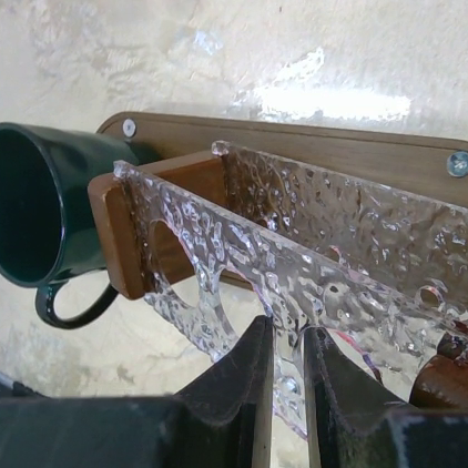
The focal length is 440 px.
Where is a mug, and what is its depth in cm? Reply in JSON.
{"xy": [32, 172], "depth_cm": 27.2}
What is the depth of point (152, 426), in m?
0.034
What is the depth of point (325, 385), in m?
0.086
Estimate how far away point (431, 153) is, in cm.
20.5
